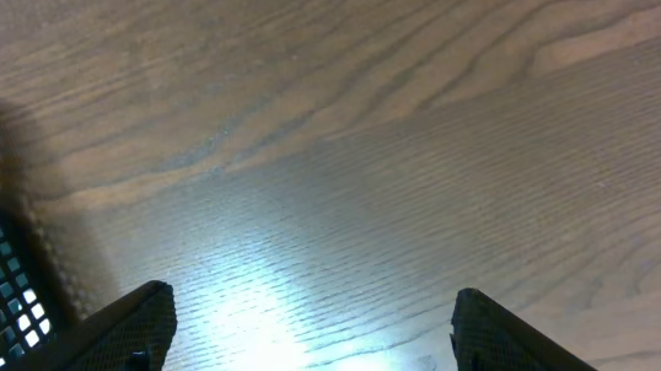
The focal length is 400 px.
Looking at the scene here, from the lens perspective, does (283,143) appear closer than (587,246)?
Yes

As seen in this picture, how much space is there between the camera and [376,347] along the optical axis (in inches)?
12.26

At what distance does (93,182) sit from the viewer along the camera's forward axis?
0.28 meters

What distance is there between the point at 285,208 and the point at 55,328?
18.8 centimetres

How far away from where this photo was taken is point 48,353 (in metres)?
0.06

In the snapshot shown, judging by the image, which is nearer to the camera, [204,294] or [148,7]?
[148,7]

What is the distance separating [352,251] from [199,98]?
0.15m

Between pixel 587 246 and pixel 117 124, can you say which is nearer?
pixel 117 124

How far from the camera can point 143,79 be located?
0.26 m

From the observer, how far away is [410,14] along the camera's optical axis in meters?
0.26

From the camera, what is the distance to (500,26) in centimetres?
26.5

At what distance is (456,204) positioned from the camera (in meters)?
0.29

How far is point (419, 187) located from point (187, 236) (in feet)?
0.56

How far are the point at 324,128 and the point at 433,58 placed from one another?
0.09 meters

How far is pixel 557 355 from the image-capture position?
2.63 inches

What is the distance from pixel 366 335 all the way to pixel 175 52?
0.25m

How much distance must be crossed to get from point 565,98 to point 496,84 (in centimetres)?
4.9

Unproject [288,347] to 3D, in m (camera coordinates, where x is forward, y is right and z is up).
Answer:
(0.309, -0.033, -0.124)

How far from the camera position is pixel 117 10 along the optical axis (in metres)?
0.25

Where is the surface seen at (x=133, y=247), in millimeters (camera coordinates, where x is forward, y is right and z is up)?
(289, -146, -46)

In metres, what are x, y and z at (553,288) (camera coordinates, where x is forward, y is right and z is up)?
(0.306, 0.165, -0.076)
